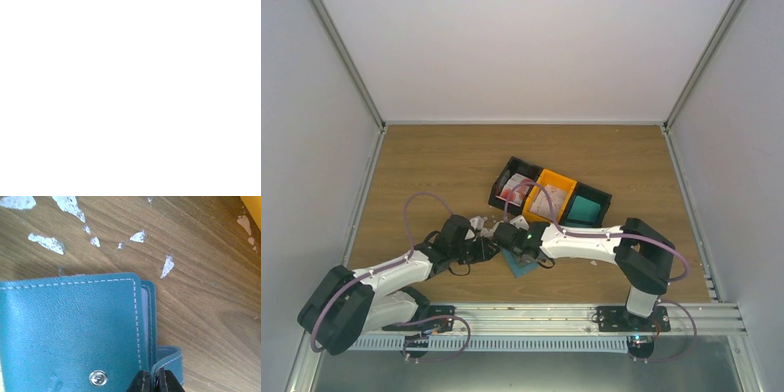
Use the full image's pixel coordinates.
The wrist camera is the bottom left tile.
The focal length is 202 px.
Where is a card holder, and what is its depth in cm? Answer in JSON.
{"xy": [66, 343], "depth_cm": 9.7}
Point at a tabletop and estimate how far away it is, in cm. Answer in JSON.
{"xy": [220, 291], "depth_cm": 13.2}
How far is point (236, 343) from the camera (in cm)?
13.8
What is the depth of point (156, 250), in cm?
12.2
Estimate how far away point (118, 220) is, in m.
0.116
